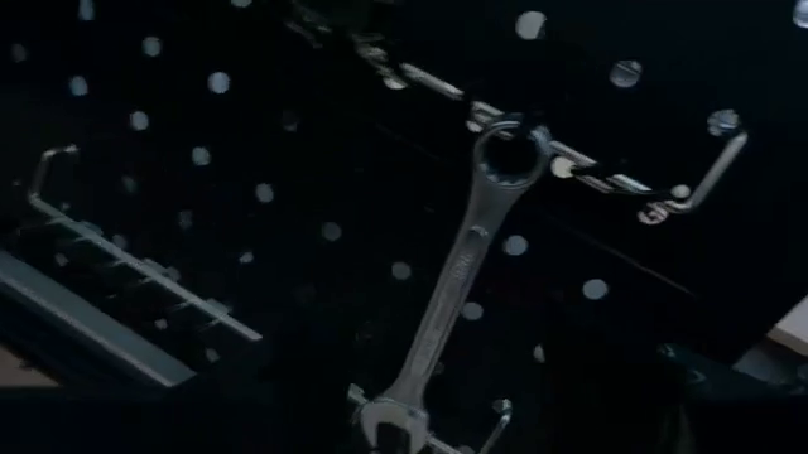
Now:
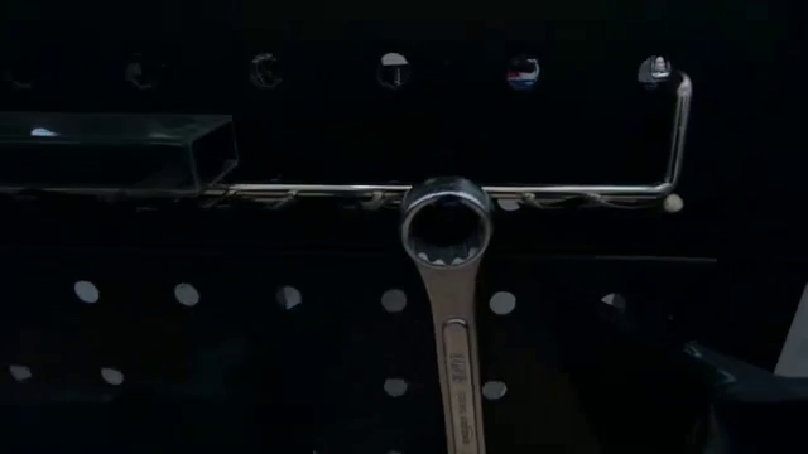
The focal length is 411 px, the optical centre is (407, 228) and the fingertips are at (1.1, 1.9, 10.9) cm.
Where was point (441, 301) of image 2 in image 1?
[476, 212]
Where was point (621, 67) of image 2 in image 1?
[700, 105]
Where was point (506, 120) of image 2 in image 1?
[595, 105]
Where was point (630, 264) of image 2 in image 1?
[625, 262]
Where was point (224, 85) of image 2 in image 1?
out of view
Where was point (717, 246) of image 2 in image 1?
[696, 277]
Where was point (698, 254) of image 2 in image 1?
[679, 277]
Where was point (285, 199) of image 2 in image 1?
[404, 79]
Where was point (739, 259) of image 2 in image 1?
[707, 296]
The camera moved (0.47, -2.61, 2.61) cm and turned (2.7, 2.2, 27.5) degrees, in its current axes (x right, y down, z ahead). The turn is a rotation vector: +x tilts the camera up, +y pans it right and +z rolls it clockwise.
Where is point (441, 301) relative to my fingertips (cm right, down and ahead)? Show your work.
In image 1: (476, 212)
Lens distortion: small
With the camera's turn undone = (476, 212) rotated by (-2.7, -2.2, -27.5) degrees = (450, 205)
Shift in y = 205 - 301 = -96 px
Pixels from centre = 205 - 228 = -23 px
Depth = (focal length * move down - pixels from centre * move ahead) / shift = (411 * (-2.61) - (-23) * 2.61) / (-96) = (-1072.71 - (-60.03)) / (-96) = -1012.68 / (-96) = 10.5 cm
Right of the camera = (x - centre x) * depth / focal length = (441 - 407) * 10.5 / 411 = 0.9 cm
Down from the camera = (y - centre y) * depth / focal length = (301 - 228) * 10.5 / 411 = 1.9 cm
Offset = (right, down, depth) - fingertips = (0.9, 1.9, 10.5) - (1.1, 1.9, 10.9) = (-0.2, 0.0, -0.4) cm
Is that point where the fingertips would close? yes
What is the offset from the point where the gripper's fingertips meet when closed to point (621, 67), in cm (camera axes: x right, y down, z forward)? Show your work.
In image 1: (700, 105)
Lens distortion: small
With the camera's turn undone = (700, 105) rotated by (-2.7, -2.2, -27.5) degrees = (591, 16)
Shift in y = 16 - 67 = -51 px
Pixels from centre = 16 - 228 = -212 px
Depth = (focal length * move down - pixels from centre * move ahead) / shift = (411 * (-2.61) - (-212) * 2.61) / (-51) = (-1072.71 - (-553.32)) / (-51) = -519.39 / (-51) = 10.2 cm
Right of the camera = (x - centre x) * depth / focal length = (621 - 407) * 10.2 / 411 = 5.3 cm
Down from the camera = (y - centre y) * depth / focal length = (67 - 228) * 10.2 / 411 = -4.0 cm
Offset = (right, down, depth) - fingertips = (5.3, -4.0, 10.2) - (1.1, 1.9, 10.9) = (4.2, -5.9, -0.7) cm
Is that point where the fingertips would close? no
